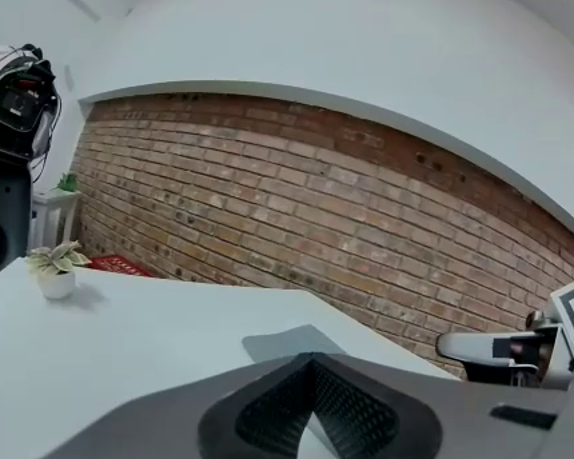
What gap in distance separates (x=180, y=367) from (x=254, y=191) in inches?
26.52

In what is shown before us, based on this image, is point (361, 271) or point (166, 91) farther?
point (166, 91)

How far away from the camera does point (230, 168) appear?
2.725 feet

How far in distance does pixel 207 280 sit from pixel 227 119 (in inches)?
28.25

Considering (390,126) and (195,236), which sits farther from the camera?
(195,236)

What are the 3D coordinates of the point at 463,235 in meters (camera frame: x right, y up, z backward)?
(0.667, -0.010, -0.605)

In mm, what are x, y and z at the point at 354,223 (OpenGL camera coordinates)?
(242, 24, -703)

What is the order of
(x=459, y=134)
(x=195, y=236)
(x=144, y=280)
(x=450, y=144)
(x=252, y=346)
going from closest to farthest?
(x=252, y=346) → (x=144, y=280) → (x=459, y=134) → (x=450, y=144) → (x=195, y=236)

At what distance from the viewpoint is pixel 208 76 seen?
74.1cm

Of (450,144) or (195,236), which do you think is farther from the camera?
(195,236)

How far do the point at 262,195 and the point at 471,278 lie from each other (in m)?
0.888

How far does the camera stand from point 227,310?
1.310 feet

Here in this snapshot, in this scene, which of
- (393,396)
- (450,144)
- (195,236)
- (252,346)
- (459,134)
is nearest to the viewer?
(393,396)

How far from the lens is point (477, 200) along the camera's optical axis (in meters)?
0.600

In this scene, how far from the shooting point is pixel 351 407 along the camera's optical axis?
0.210 feet

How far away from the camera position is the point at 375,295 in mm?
664

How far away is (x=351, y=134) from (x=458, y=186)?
46.6cm

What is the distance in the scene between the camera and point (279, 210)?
76.8cm

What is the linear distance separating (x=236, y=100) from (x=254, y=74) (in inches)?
7.72

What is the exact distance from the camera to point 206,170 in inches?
33.76

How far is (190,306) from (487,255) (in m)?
1.002

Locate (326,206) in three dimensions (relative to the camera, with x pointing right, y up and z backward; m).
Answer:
(0.143, 0.087, -0.730)

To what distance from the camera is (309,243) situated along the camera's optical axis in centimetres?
73.3
